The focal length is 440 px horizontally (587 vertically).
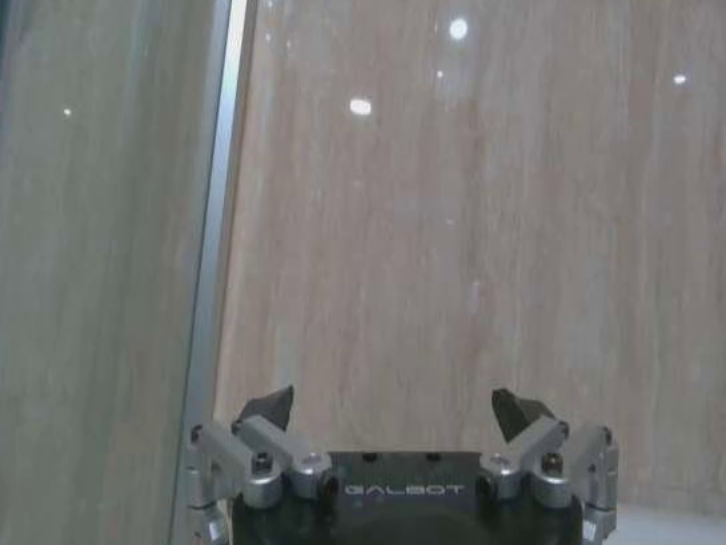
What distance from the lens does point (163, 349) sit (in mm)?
560

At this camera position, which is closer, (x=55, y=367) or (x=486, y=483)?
(x=486, y=483)

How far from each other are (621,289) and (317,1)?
0.576 metres

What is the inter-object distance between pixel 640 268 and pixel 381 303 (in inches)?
15.95

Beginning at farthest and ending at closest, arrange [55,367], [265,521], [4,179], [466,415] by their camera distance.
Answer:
[466,415]
[55,367]
[4,179]
[265,521]

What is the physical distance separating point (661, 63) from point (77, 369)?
85.7 centimetres

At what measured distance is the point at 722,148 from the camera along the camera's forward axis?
67.8 centimetres

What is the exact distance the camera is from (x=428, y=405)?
627 millimetres

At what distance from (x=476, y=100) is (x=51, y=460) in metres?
0.615

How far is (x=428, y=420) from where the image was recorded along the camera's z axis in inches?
24.59

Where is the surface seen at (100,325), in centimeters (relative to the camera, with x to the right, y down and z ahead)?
(-25.8, 4.0, 43.2)

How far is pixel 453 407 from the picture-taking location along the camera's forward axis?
0.628 meters

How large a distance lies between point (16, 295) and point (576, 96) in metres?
0.718

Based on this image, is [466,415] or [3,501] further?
[466,415]

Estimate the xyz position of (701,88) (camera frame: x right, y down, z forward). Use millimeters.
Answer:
(550, -224, 684)

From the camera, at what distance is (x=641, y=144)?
26.47 inches

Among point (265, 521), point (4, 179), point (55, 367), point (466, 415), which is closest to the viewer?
point (265, 521)

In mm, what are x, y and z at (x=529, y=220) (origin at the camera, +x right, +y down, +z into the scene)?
(254, -59, 656)

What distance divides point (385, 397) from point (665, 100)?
0.573 m

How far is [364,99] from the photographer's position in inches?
26.06

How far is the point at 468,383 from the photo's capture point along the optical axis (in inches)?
24.89

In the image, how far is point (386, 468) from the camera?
0.139 m

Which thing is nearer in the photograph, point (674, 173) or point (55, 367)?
point (55, 367)
